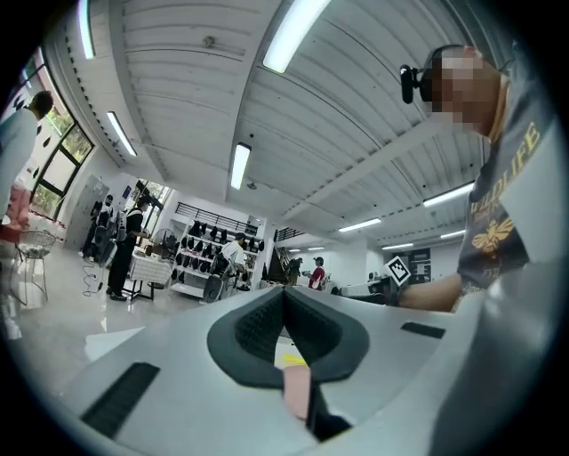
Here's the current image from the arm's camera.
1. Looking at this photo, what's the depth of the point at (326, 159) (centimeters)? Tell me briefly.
Along the camera's viewing axis, the point at (326, 159) is 211.4 centimeters out.
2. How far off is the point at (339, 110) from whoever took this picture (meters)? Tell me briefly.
The point at (339, 110) has a depth from the camera of 1.288 meters.
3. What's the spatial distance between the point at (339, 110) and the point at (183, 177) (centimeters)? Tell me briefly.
Taking depth into account, the point at (339, 110) and the point at (183, 177) are 407.1 centimeters apart.
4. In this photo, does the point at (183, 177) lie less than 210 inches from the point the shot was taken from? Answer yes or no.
yes
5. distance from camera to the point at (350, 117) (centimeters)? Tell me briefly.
The range from the camera to the point at (350, 117) is 132.1 centimeters.
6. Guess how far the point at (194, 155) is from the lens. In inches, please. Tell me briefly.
Relative to the camera, the point at (194, 155) sits at a depth of 94.3 inches.
